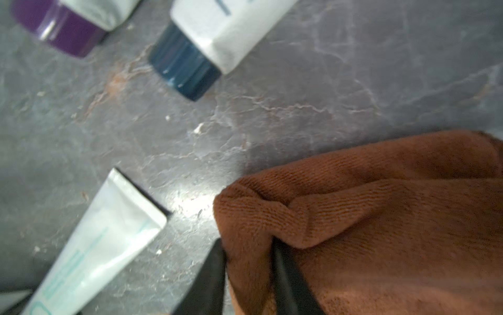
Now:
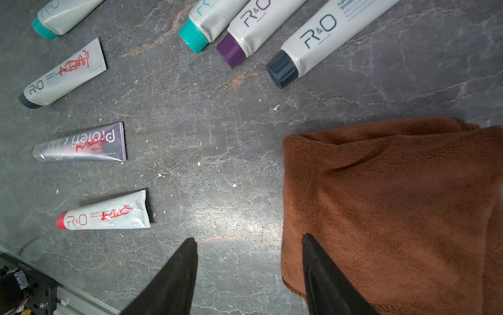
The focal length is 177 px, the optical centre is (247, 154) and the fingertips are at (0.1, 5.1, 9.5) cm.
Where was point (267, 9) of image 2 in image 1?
out of view
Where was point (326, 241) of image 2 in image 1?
out of view
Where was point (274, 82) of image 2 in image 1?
[177, 91]
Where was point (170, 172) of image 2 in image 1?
[52, 243]
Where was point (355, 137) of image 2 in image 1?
[331, 180]
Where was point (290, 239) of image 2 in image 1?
out of view
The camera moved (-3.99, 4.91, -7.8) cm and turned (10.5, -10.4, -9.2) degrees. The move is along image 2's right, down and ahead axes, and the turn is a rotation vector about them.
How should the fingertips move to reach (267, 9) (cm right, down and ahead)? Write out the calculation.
Same point in image 1: out of view, so can't triangulate
Estimated depth ≈ 16.3 cm
Right of the camera ≈ 1.8 cm
Down from the camera ≈ -12.4 cm
Offset = (right, down, depth) − fingertips = (1.8, -12.4, 16.3) − (0.1, 5.1, 9.5) = (1.7, -17.5, 6.8) cm
Is that point where the fingertips would close? no
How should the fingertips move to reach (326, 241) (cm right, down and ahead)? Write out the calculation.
Same point in image 1: out of view, so can't triangulate
Estimated depth ≈ 16.0 cm
Right of the camera ≈ 7.1 cm
Down from the camera ≈ 7.4 cm
Offset = (right, down, depth) − fingertips = (7.1, 7.4, 16.0) − (0.1, 5.1, 9.5) = (7.0, 2.3, 6.5) cm
Is that point where the fingertips would close? no
